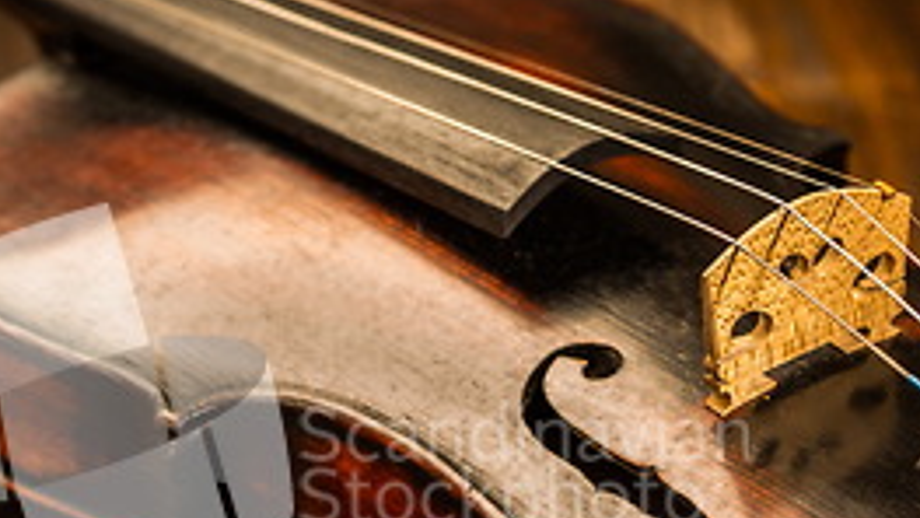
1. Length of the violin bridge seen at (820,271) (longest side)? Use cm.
4.7cm
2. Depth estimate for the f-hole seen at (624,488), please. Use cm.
29.4cm
